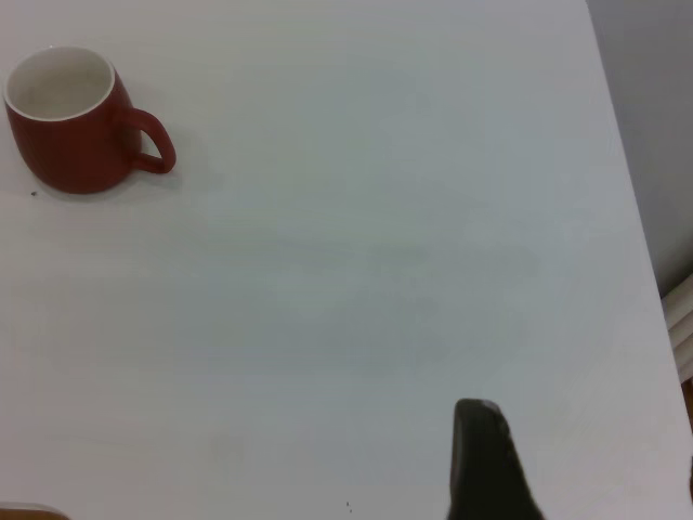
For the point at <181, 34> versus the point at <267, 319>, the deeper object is the point at <181, 34>.
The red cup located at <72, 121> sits 0.473 metres from the camera.
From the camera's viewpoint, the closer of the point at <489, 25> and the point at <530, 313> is the point at <530, 313>.
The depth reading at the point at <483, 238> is 0.553 metres.
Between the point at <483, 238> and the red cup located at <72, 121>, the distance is 0.331 metres.
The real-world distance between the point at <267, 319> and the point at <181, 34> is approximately 0.320 metres.
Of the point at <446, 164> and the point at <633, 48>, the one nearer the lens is the point at <446, 164>.
